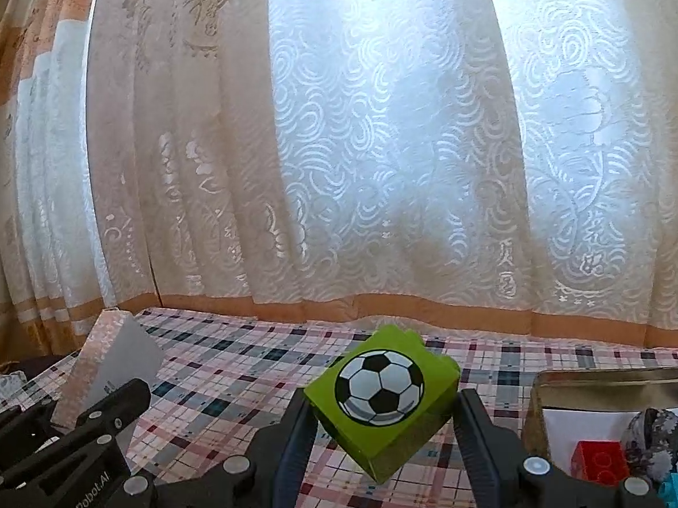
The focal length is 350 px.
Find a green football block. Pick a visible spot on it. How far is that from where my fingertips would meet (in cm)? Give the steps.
Where the fingertips would meet: at (386, 403), depth ≈ 12.9 cm
Green football block: at (387, 396), depth ≈ 10.1 cm
Ahead = object depth − fingertip depth = 10.1 − 12.9 = -2.8 cm
Right of the fingertips ≈ 0.0 cm
Down from the fingertips ≈ -1.0 cm
Straight-line distance = √(ahead² + right² + down²) = √((-2.8)² + 0.0² + (-1.0)²) = 3.0 cm
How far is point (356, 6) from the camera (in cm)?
30.7
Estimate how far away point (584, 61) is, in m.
0.24
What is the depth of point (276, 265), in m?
0.44
